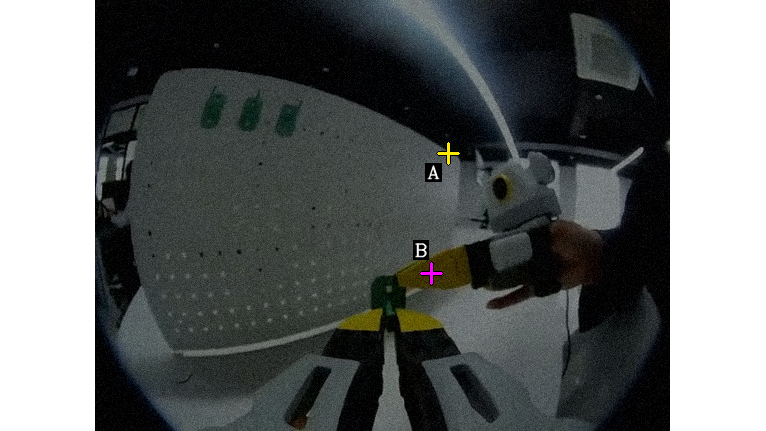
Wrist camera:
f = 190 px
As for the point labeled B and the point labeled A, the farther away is the point labeled A.
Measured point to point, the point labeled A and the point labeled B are 1.5 feet apart.
